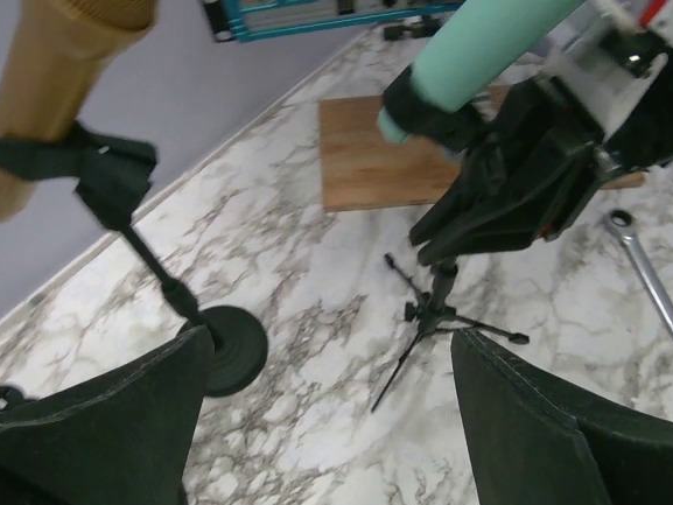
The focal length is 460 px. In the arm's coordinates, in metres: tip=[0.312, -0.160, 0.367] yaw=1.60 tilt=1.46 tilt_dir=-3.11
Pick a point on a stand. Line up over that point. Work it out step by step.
Stand: at (113, 168)
Going straight down, the gripper lands at: (373, 504)
Gap right in the image ~ -0.135 m
Gap up in the image ~ 0.135 m
Image right, in the arm's axes = (cos(yaw), sin(yaw)) = (cos(1.60), sin(1.60)) = (-0.029, 1.000)
Image up, in the arm's axes = (-sin(yaw), cos(yaw)) = (-1.000, -0.029)
Move = gap right * image right + gap up * image up = -0.135 * (-0.029, 1.000) + 0.135 * (-1.000, -0.029) = (-0.131, -0.139) m
New position = tip + move = (0.312, -0.160) + (-0.131, -0.139) = (0.181, -0.299) m
Distance to move = sqrt((-0.131)**2 + (-0.139)**2) = 0.191 m
Lined up before the move (within 0.02 m)? 0.191 >= 0.02, so no
